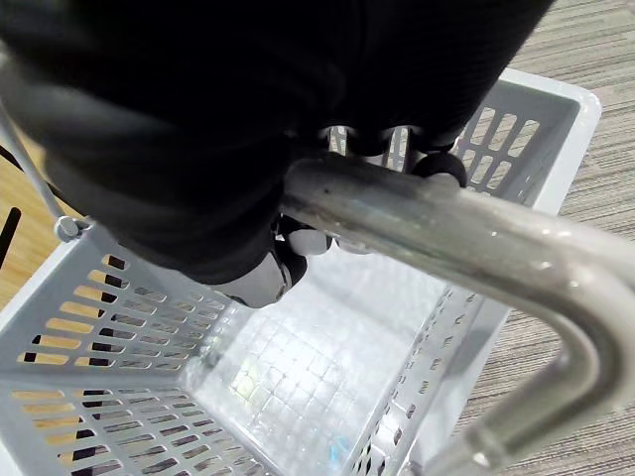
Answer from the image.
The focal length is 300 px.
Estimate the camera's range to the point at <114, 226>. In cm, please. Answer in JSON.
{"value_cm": 6.1}
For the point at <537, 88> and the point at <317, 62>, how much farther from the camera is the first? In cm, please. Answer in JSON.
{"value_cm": 15.2}
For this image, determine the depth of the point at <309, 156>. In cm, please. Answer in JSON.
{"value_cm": 7.3}
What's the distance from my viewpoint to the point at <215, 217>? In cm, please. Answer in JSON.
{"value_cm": 5.9}
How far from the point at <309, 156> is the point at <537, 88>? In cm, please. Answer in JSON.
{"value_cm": 22.0}
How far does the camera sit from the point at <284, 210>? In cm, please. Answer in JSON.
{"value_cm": 7.8}
